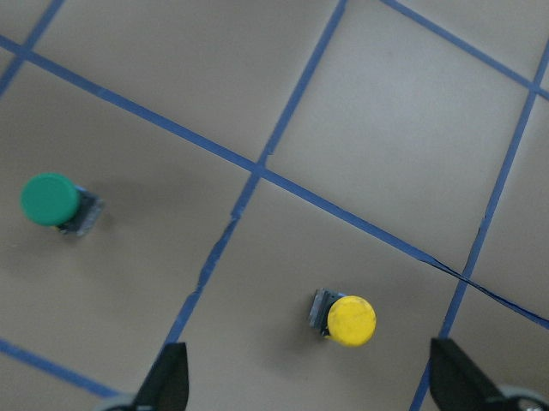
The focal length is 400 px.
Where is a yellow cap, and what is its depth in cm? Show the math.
Pixel: (352, 316)
Edge pixels: (352, 295), (352, 346)
Size in the image = 346 - 295 = 51 px
Actual size ≈ 3.7 cm
Depth = focal length · actual size / size in the image = 400 · 3.7 / 51 = 29.0 cm
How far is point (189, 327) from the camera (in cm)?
35.6
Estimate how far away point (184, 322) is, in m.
0.356
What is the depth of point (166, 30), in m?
0.386
